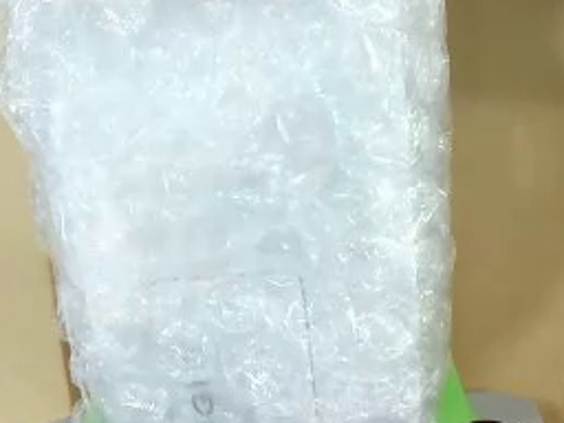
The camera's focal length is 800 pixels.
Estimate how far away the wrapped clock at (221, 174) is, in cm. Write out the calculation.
Real span ≈ 5.1 cm
Edges: (34, 184), (447, 162)
Span in pixels = √((447 − 34)² + (184 − 162)²) = 414 px
Distance = focal length × real span ÷ span in pixels = 800 × 5.1 ÷ 414 = 9.9 cm
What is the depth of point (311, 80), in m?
0.088
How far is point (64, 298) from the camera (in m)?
0.100
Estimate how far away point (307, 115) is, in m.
0.089
